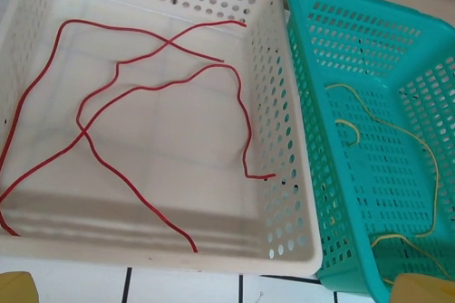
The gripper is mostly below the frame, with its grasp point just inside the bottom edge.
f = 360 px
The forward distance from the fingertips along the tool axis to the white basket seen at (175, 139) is 10.5 inches.
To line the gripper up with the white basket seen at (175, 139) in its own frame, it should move 1.4 inches to the left and 2.8 inches down.
